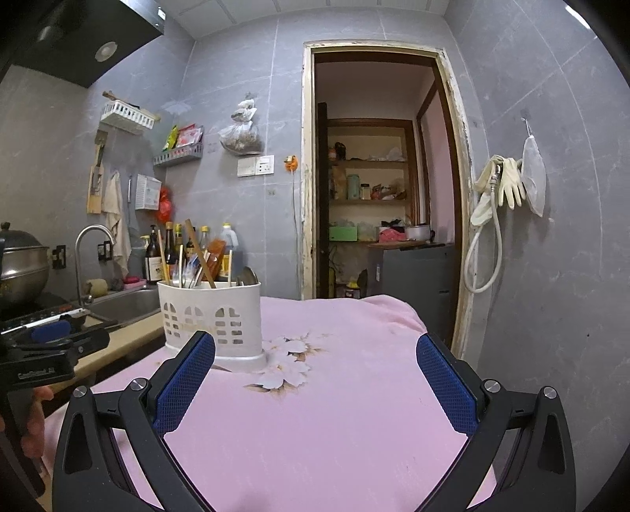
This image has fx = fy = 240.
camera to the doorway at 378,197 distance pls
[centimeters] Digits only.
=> 213.1
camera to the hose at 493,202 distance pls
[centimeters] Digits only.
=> 69.3
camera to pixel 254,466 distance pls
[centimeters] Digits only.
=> 15.1
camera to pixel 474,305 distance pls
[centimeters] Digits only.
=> 87.8
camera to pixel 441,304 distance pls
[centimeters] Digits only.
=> 126.5
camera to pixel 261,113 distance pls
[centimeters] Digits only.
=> 94.4
